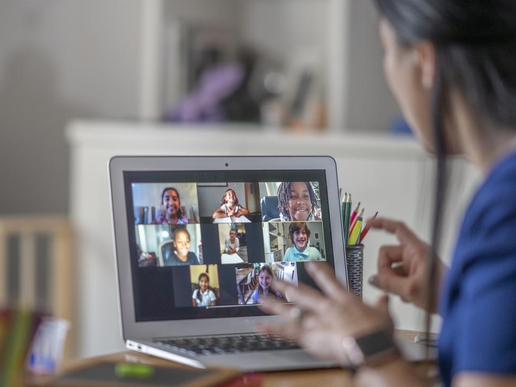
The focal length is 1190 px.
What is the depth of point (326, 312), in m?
1.23
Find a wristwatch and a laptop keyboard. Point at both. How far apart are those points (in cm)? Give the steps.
Wristwatch: pixel (370, 349), depth ~ 121.1 cm
Laptop keyboard: pixel (228, 344), depth ~ 145.5 cm
Gap in the image plane ~ 15.4 cm
Depth gap = 145.5 - 121.1 = 24.4 cm
Total distance = sqrt(gap in the image plane**2 + depth gap**2) = sqrt(15.4**2 + 24.4**2) = 28.9 cm
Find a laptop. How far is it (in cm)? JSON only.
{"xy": [220, 253], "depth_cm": 149.5}
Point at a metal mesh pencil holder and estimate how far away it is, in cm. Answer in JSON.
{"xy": [355, 269], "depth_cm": 154.4}
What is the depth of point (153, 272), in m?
1.48
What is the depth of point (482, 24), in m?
1.20
